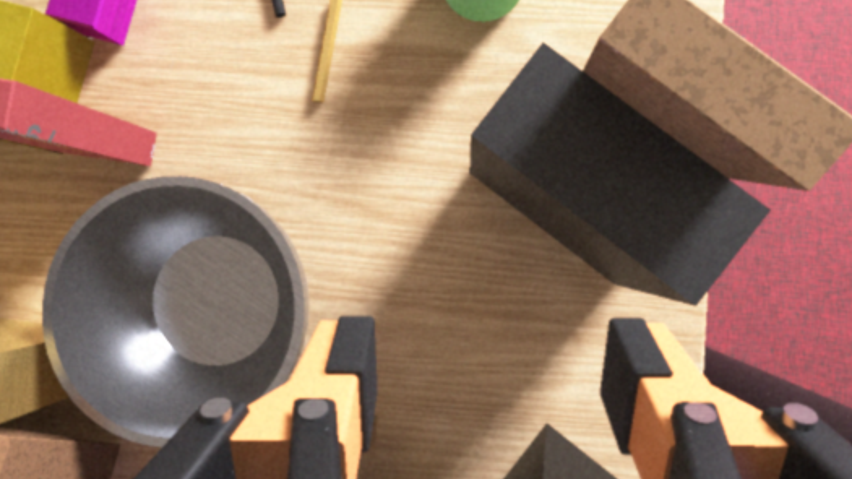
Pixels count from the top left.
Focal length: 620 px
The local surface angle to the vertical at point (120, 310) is 36 deg.
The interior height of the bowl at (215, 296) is 2 inches.
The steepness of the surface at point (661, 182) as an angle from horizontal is 0 deg.
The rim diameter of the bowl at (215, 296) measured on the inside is 4 inches.
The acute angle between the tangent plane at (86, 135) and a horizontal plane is 90 deg.
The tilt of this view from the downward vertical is 4 deg.
